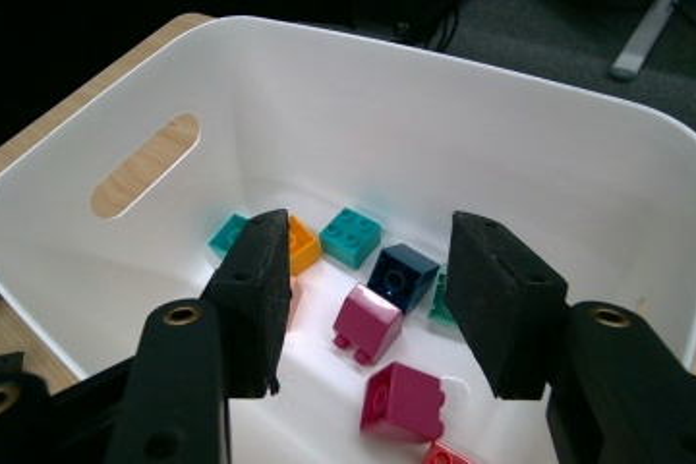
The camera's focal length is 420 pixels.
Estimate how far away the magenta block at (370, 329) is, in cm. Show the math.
Actual span ≈ 3.4 cm
Edges: (341, 307), (389, 343)
Apparent span = √((389 - 341)² + (343 - 307)²) = 60 px
Distance = focal length · actual span / apparent span = 420 · 3.4 / 60 = 23.8 cm
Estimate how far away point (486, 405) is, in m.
0.234
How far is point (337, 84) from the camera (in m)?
0.234
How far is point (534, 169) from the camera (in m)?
0.199
